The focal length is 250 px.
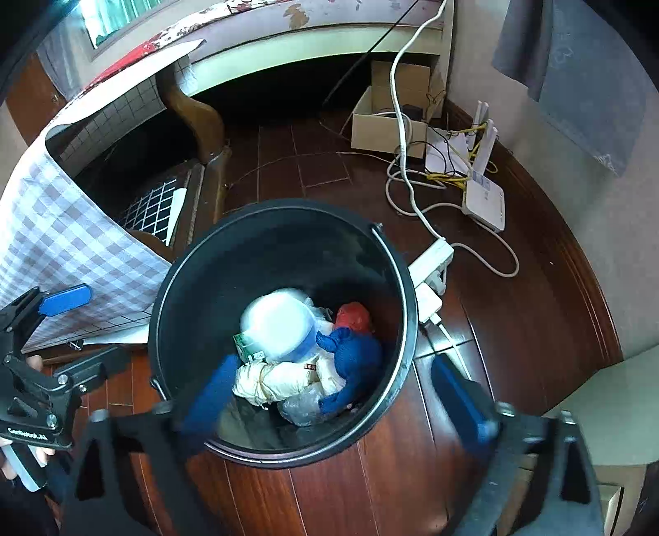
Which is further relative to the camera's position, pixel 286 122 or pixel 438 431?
pixel 286 122

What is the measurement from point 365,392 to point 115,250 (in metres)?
0.272

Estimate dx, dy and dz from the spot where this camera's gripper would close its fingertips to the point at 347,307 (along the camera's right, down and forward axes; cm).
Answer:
(1.8, -0.8, 17.8)

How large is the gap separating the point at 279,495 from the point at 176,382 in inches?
11.23

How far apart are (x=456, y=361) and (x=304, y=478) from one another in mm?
317

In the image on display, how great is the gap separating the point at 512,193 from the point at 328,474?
0.741 meters

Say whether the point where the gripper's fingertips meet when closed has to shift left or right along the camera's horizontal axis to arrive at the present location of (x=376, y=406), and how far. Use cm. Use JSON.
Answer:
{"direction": "right", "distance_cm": 2.7}

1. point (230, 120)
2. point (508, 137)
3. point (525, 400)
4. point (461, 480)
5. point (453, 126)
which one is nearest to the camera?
point (461, 480)

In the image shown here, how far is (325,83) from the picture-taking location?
65.6 cm

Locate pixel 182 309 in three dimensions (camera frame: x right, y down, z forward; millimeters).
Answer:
(-158, 26, 235)

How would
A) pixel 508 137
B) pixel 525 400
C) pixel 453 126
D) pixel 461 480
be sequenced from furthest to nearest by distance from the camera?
1. pixel 453 126
2. pixel 508 137
3. pixel 525 400
4. pixel 461 480

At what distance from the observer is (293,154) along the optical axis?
65.9 centimetres

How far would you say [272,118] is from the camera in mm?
777

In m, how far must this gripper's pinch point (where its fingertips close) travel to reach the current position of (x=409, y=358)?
0.063

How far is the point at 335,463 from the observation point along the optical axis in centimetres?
32.6

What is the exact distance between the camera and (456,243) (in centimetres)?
46.5

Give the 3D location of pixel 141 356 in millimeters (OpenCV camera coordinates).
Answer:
(-427, 164, 435)

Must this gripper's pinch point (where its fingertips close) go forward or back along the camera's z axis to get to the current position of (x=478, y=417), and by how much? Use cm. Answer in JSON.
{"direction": "back", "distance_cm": 6.0}

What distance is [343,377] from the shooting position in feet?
0.795

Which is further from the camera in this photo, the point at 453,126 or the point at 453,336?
the point at 453,126

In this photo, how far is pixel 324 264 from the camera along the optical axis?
0.996ft

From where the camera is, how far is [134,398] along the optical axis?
0.392 m

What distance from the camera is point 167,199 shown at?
1.715 ft

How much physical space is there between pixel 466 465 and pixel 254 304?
16.71 inches

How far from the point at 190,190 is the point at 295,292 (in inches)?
16.72

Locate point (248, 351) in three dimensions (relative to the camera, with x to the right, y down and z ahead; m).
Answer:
(-0.104, 0.085, 0.299)

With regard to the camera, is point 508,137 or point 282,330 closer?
point 282,330
